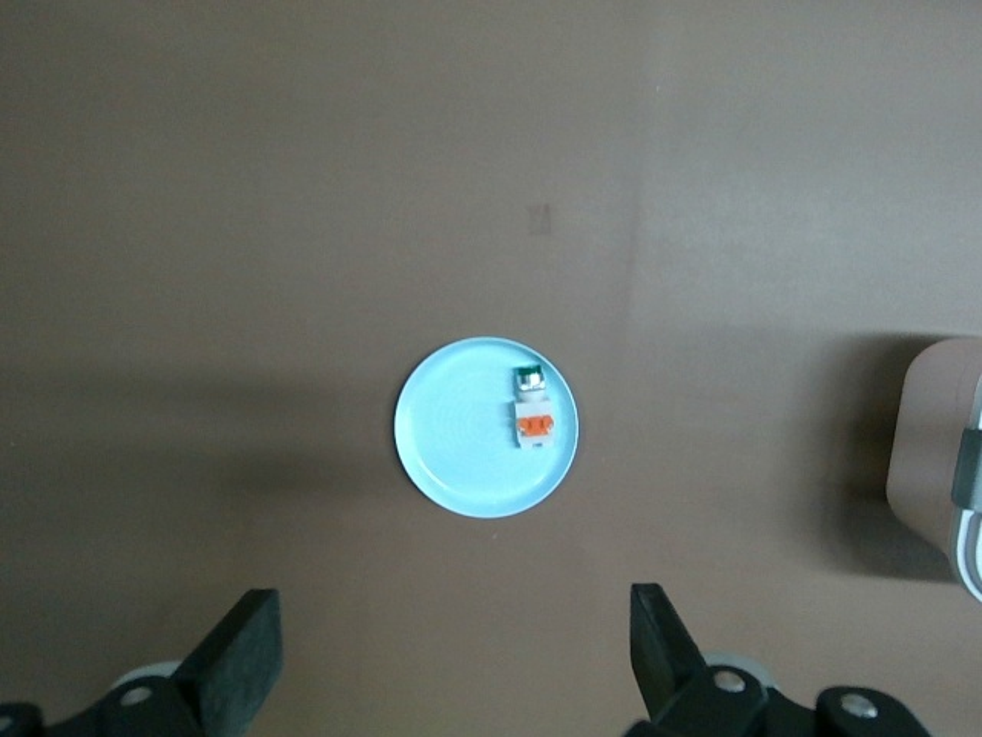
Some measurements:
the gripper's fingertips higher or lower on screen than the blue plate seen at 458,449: Lower
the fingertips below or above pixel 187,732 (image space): Above
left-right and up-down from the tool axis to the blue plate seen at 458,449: Left: 1.2 inches; down: 2.1 inches
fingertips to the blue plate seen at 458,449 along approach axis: 17.5 inches
